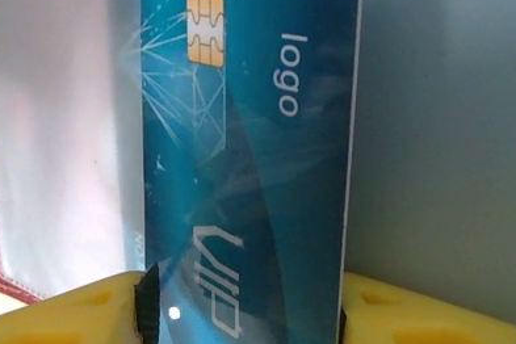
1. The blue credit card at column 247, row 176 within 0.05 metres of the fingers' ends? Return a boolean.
True
